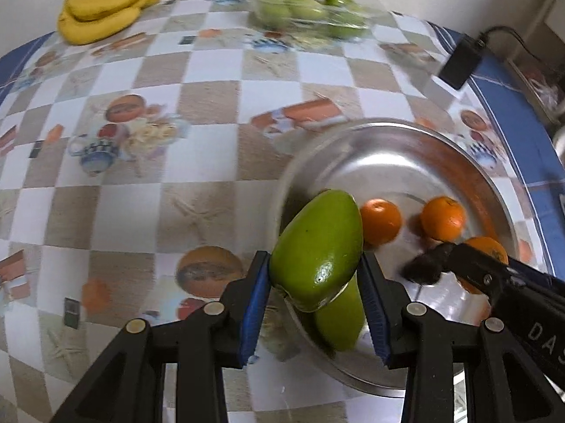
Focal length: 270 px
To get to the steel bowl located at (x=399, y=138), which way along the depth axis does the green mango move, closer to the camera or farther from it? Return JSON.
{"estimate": "farther"}
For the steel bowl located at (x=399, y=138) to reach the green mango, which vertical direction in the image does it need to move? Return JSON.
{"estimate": "down"}
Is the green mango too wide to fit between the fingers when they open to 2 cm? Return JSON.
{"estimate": true}
